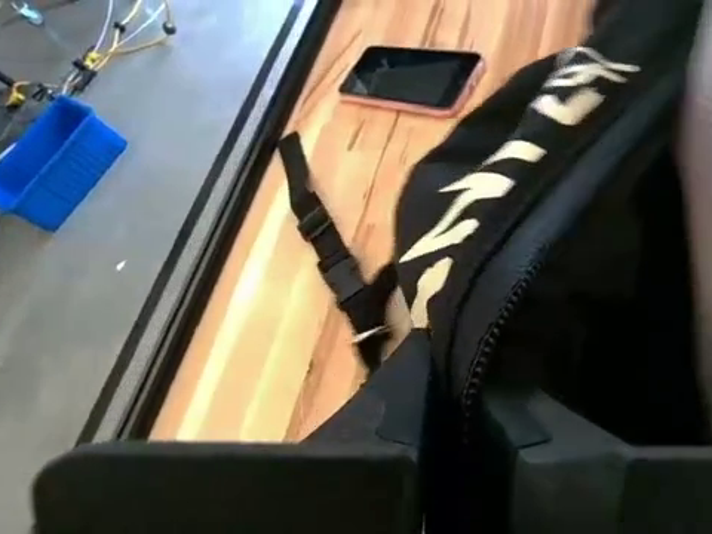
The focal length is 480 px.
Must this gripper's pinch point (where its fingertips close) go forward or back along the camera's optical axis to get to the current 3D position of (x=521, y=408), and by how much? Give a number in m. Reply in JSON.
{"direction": "back", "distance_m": 0.042}

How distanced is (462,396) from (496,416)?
13 millimetres

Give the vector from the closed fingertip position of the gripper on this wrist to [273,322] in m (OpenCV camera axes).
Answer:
(-0.092, 0.030, 0.334)

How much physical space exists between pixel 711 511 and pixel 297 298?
416 millimetres

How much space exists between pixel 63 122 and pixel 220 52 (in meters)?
0.909

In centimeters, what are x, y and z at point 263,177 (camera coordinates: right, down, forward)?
(-10.4, -10.1, 55.4)

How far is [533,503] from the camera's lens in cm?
5.1

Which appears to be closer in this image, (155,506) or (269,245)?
(155,506)

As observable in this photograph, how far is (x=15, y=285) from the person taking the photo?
2.409 metres

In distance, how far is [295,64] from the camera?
0.612 metres

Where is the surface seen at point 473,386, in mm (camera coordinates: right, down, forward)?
(19, 19, 75)

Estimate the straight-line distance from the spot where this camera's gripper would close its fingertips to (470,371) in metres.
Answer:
0.031

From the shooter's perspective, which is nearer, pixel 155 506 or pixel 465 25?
pixel 155 506

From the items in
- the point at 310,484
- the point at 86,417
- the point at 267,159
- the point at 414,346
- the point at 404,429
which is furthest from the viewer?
the point at 86,417

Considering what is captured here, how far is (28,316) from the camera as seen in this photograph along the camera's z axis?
223.2cm

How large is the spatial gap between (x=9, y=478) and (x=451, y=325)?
7.313 feet

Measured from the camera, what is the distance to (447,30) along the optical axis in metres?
0.511

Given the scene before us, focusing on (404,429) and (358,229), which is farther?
(358,229)

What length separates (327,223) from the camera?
461mm

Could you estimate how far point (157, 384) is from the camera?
473mm

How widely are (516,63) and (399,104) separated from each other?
0.393 ft

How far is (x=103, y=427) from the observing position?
1685mm

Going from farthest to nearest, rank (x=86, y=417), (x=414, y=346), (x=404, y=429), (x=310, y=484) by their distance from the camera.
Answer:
(x=86, y=417)
(x=414, y=346)
(x=404, y=429)
(x=310, y=484)

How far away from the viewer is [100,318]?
1.987 m

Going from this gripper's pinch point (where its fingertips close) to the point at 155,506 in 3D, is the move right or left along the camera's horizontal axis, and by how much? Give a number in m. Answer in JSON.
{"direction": "left", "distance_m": 0.033}

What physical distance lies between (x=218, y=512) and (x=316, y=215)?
442 mm

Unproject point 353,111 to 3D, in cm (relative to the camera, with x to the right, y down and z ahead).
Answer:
(-0.2, -17.0, 53.2)
